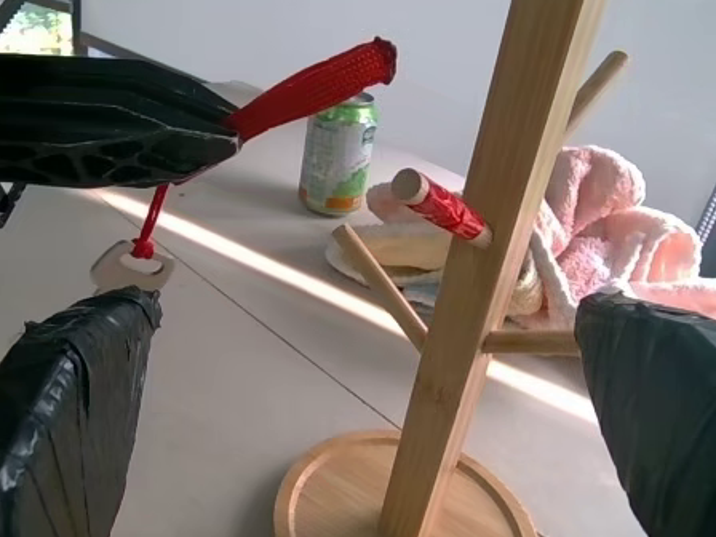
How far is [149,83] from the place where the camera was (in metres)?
0.147

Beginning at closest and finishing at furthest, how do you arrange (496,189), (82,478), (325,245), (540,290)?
1. (82,478)
2. (496,189)
3. (540,290)
4. (325,245)

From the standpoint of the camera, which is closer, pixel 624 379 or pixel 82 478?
pixel 82 478

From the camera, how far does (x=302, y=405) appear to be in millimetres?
377

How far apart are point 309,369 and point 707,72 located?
1.578 ft

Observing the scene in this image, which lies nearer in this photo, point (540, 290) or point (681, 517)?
point (681, 517)

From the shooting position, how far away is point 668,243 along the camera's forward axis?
17.27 inches

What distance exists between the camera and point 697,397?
0.076 m

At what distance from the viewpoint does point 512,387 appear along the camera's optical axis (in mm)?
426

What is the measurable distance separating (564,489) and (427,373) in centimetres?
15.9

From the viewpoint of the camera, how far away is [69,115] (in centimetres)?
14.3

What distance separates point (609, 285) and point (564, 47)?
277 mm

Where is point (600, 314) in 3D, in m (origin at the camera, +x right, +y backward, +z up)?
(0.037, -0.099, -0.007)

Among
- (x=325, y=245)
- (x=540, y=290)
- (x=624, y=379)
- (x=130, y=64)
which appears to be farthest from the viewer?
(x=325, y=245)

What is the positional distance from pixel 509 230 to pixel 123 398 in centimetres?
13.9

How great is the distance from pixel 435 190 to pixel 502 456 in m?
0.245

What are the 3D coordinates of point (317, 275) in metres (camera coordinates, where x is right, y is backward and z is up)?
(-0.034, -0.519, -0.006)

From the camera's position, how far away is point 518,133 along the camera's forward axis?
0.602 feet

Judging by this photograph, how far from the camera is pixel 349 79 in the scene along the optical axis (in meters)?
0.132

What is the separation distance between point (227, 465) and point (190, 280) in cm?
19.4

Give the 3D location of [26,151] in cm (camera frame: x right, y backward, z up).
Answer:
(-7.8, -14.1, 2.8)

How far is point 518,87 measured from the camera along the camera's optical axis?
0.588 ft

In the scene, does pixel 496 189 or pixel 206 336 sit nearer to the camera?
pixel 496 189
